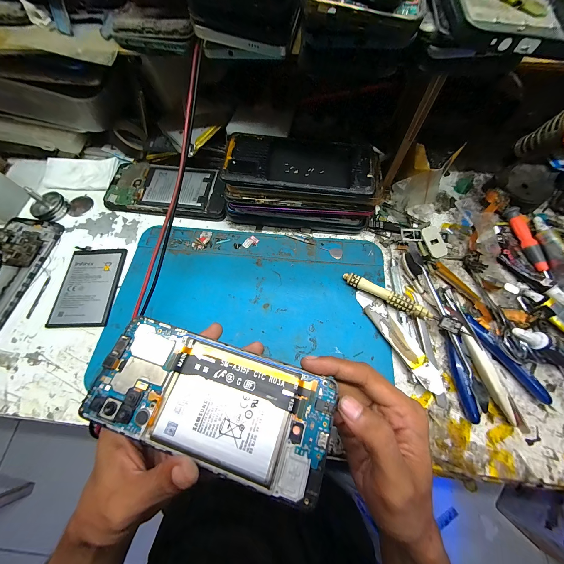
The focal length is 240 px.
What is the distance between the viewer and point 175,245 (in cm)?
29.4

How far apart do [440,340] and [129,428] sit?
0.277 metres

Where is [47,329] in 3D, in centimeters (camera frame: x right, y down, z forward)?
(-25.2, 5.1, 25.5)

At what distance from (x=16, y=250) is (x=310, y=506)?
40.4cm

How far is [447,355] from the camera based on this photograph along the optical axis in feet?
0.779

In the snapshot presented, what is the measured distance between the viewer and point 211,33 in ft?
0.598

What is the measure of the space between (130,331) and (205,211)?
0.176 meters

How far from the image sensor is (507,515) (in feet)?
2.643

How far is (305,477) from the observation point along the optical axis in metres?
0.135

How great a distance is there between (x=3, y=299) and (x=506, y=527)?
148.7 cm

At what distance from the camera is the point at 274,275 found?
0.276 metres

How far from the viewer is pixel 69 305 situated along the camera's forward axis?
262mm

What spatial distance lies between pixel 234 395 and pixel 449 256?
285 mm

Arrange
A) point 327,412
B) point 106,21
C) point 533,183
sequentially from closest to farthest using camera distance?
1. point 327,412
2. point 106,21
3. point 533,183

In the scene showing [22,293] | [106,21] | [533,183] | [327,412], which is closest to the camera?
[327,412]

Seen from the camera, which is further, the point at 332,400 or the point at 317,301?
the point at 317,301

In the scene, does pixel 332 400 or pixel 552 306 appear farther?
pixel 552 306

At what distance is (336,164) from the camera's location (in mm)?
254

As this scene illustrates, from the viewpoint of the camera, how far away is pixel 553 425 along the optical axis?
0.215 m

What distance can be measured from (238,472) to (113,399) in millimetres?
91

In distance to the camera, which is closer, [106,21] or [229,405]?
[229,405]

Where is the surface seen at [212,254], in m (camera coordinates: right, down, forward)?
(-0.085, -0.033, 0.288)

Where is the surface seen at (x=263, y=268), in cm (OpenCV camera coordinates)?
(-2.2, -1.6, 27.8)
